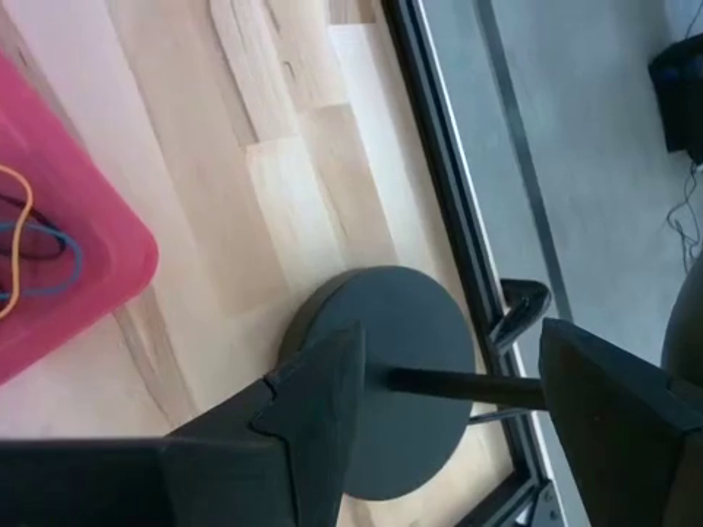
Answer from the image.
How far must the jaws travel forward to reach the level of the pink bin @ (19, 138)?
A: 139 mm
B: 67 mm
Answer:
A: 139 mm
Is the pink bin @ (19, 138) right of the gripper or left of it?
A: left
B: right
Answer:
A: left
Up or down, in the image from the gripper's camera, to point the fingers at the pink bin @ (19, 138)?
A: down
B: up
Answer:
B: up
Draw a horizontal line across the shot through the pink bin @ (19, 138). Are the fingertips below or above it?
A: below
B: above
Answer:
A: below
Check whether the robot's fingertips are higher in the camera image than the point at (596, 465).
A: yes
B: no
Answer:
A: yes
